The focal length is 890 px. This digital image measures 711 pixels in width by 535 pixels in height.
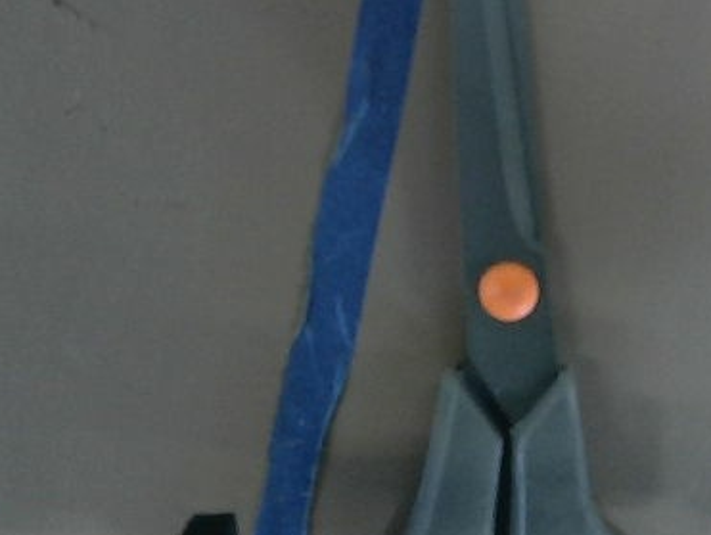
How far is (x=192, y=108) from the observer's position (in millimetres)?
149

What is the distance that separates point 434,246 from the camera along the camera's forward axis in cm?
15.5

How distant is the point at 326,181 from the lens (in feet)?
0.500

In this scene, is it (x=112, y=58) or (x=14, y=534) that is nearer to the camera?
(x=112, y=58)

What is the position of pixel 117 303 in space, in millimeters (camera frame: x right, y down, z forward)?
(-40, 6, 157)

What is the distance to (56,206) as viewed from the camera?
153mm

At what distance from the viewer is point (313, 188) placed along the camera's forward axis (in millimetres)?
153

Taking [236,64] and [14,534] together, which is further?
[14,534]

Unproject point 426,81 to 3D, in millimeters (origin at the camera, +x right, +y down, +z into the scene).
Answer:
(12, -31, 148)

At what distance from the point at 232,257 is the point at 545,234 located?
0.055m

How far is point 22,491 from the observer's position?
0.543 ft

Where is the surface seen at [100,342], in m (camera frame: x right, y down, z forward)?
(-0.044, 0.013, 0.159)

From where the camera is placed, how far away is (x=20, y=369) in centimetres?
16.0

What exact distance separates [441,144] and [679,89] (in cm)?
4.3

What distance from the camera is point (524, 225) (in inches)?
5.90

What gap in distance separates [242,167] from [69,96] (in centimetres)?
3.0

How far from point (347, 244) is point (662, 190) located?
0.056 meters

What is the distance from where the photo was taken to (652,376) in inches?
6.36

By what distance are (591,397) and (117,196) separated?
91 mm
